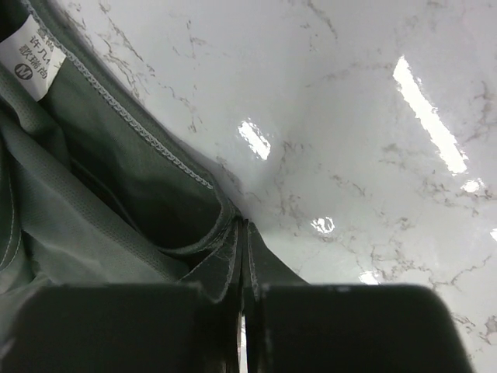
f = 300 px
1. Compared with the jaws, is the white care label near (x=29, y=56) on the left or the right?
left
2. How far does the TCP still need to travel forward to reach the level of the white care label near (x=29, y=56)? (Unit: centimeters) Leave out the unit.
5
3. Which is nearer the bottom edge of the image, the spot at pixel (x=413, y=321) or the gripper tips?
the spot at pixel (x=413, y=321)
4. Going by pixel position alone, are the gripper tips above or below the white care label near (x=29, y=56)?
below
